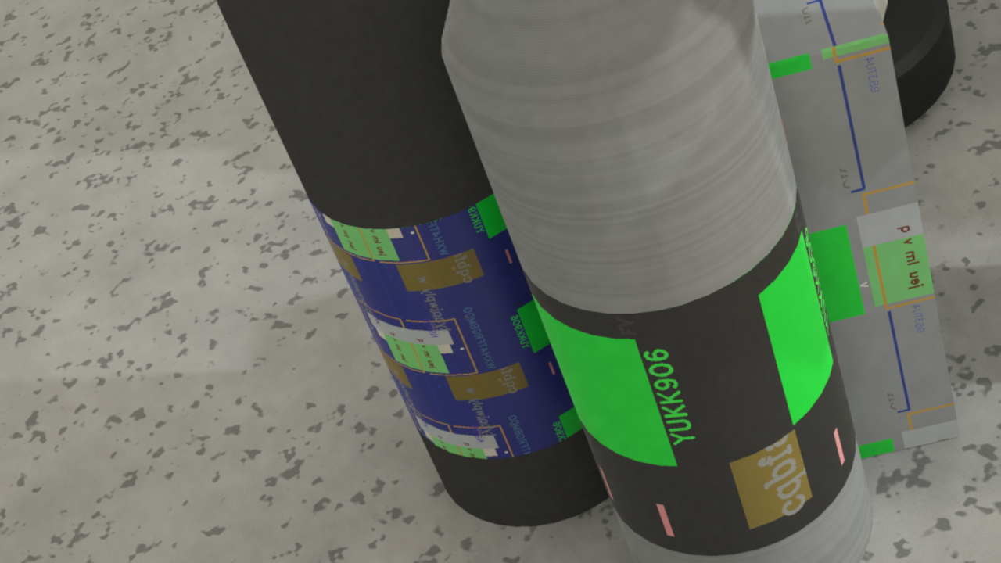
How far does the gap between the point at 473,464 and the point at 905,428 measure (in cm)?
15.7

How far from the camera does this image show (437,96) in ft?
1.841

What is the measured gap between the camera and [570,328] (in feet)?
1.809

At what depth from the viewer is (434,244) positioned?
1.954 feet

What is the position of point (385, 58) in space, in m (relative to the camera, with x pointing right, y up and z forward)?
(-0.034, 0.067, 0.547)

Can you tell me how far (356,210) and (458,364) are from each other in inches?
2.91

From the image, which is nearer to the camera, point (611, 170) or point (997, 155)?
point (611, 170)

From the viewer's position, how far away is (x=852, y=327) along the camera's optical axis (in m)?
0.625

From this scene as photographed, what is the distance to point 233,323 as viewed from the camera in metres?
0.830

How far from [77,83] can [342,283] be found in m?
0.276

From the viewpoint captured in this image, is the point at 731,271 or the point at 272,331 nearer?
the point at 731,271

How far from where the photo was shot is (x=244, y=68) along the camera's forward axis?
0.982 metres

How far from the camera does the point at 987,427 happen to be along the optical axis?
0.664 meters

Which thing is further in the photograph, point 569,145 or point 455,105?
point 455,105

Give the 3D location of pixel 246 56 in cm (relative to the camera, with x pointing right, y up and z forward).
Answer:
(-7.9, 7.0, 56.9)

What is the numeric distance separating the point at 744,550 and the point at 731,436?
0.181 feet

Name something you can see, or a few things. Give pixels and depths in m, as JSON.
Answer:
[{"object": "box", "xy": [861, 216], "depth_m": 0.592}]

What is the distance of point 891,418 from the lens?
656 millimetres
